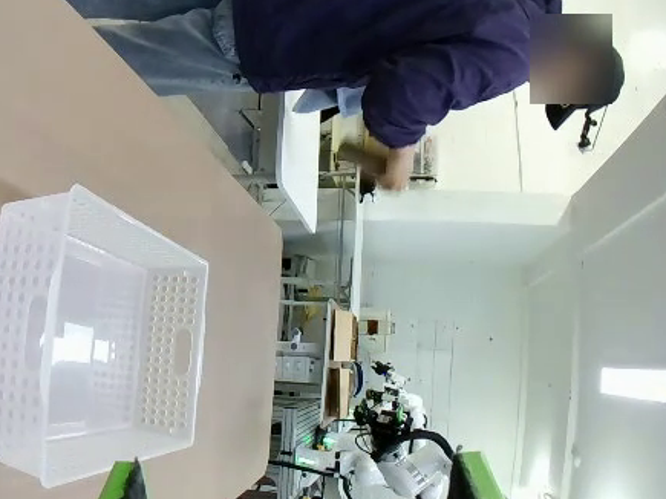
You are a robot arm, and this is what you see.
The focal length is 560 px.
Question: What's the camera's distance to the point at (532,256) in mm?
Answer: Roughly 4663 millimeters

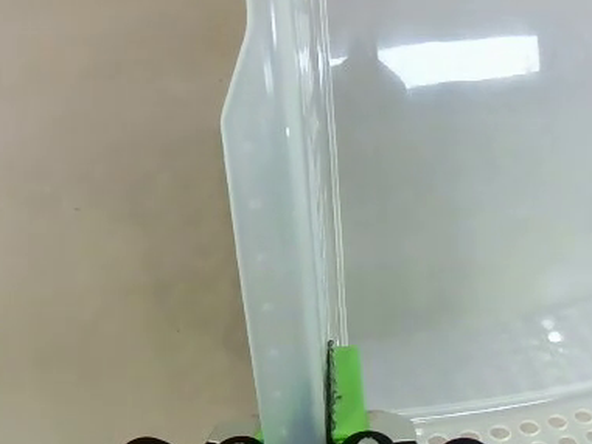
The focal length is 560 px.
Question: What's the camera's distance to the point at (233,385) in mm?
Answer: Roughly 193 millimeters

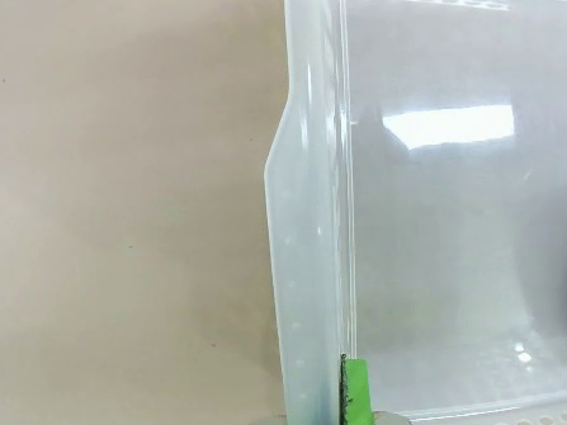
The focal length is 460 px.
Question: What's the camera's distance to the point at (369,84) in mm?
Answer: Roughly 150 millimeters

